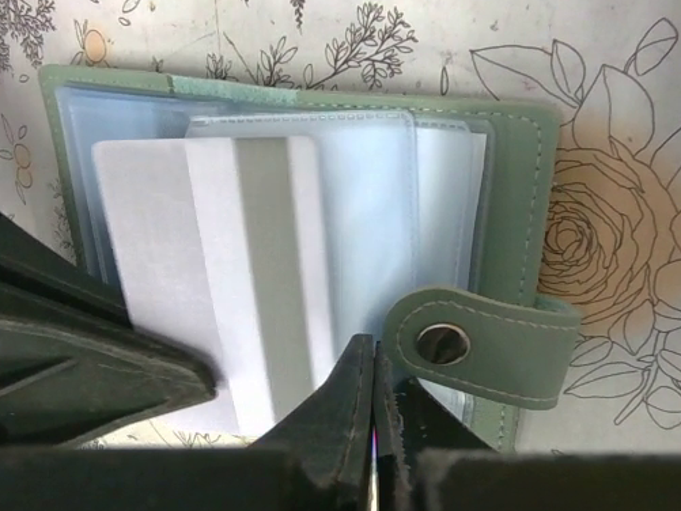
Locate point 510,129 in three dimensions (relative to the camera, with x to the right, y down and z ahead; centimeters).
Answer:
(3.6, -2.6, 12.2)

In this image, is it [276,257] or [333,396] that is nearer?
[333,396]

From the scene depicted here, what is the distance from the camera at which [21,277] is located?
0.16 meters

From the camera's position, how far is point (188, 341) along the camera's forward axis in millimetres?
160

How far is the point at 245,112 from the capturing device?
15.8cm

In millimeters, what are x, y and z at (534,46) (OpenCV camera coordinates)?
(39, -42, 118)

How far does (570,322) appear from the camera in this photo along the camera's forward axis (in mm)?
111

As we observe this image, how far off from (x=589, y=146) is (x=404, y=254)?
0.05 metres

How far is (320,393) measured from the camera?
0.10m

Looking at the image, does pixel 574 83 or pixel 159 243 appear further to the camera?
pixel 159 243

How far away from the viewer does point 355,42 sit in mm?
139

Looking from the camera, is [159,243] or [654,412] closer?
[654,412]

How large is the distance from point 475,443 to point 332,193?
0.242 feet

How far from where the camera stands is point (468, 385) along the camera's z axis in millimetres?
121

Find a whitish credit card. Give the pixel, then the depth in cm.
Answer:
[205, 257], 14.9 cm

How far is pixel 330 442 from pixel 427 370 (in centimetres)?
4.7

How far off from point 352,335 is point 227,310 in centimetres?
3.3

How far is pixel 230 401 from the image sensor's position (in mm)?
167
